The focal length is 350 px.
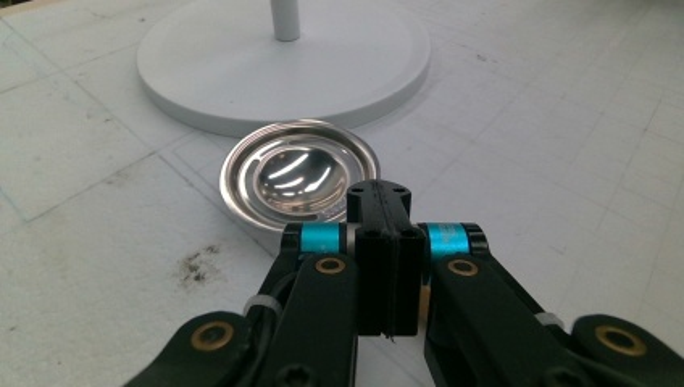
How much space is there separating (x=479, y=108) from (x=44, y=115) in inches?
10.48

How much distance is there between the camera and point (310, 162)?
0.17m

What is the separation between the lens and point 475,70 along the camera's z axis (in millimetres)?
247

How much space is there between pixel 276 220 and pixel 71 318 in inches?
3.25

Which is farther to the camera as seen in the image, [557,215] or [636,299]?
[557,215]

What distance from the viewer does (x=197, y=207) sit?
0.16 m

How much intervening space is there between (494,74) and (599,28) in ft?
0.45

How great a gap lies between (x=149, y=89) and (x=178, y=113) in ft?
0.10

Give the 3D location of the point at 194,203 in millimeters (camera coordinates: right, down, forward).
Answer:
(-69, 5, 164)

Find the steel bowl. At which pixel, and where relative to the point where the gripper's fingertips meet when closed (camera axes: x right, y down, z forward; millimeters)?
(299, 171), offset (-31, -17, 57)

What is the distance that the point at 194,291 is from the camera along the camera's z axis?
5.32 inches

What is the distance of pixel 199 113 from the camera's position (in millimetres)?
192

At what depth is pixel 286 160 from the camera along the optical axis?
0.17 m

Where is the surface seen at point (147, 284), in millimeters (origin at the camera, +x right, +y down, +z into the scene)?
(-76, 36, 137)

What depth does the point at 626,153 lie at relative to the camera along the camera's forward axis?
19.0 centimetres

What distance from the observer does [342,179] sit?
167mm

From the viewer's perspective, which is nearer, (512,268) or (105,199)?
(512,268)

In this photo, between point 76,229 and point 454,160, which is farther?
point 454,160
